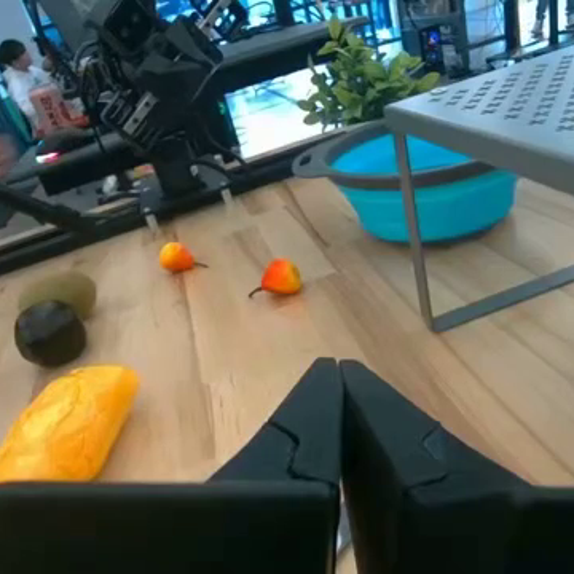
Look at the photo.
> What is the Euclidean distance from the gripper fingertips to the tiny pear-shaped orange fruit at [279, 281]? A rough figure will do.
332 millimetres
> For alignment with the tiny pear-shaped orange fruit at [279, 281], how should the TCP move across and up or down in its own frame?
25 millimetres left, then 91 millimetres down
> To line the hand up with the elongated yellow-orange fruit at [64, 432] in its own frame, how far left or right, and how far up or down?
141 millimetres left, then 120 millimetres down
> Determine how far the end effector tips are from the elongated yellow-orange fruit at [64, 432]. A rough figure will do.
235 millimetres
